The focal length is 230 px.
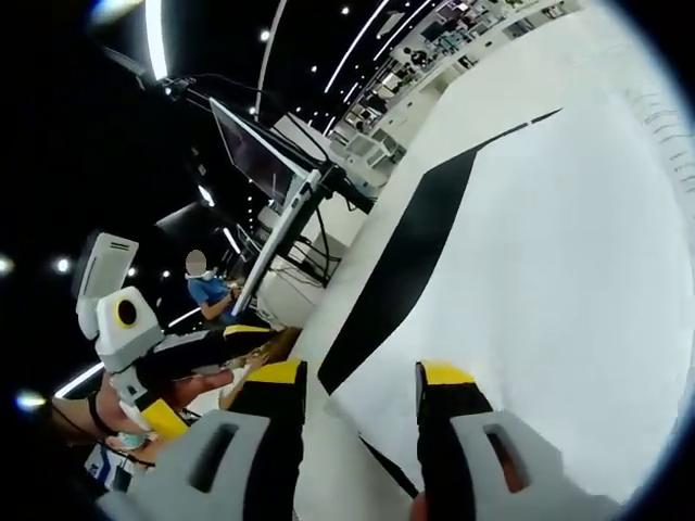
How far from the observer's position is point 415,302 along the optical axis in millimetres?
176

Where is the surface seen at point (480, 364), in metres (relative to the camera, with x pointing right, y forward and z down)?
(0.062, 0.095, 0.049)

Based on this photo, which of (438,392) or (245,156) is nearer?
(438,392)

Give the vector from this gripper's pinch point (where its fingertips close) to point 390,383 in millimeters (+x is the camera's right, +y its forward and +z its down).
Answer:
(19, 16, 19)

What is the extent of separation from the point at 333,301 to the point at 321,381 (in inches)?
5.29

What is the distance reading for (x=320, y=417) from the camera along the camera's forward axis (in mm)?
184

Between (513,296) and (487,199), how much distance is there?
99mm

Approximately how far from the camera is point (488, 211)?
0.511 ft

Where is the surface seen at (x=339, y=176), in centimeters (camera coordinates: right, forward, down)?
(-3.8, 48.3, -20.0)

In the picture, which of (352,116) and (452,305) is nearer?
(452,305)

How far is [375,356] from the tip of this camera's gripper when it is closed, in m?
0.052

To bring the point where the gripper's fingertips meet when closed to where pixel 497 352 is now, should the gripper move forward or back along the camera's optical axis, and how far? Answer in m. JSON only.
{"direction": "back", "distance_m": 0.035}

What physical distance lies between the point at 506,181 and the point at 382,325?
16.4cm

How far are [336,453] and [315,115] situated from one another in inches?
223.64

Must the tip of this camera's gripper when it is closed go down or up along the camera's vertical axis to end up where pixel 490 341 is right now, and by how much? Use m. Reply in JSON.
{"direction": "up", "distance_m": 0.024}

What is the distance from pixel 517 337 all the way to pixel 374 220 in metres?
0.339

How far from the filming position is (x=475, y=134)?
24.9 cm

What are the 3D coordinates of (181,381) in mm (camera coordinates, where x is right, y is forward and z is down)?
(-172, 156, 113)

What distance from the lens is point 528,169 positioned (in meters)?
0.130

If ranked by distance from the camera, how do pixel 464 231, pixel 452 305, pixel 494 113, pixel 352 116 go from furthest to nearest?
1. pixel 352 116
2. pixel 494 113
3. pixel 464 231
4. pixel 452 305

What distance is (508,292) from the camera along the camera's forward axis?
0.341ft

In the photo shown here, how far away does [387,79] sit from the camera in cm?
378.3

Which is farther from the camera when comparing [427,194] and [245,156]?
[245,156]

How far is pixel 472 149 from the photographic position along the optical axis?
23.3 centimetres

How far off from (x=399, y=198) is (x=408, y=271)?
0.619ft

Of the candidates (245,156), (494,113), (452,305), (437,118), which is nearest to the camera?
(452,305)

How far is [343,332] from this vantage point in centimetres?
25.1
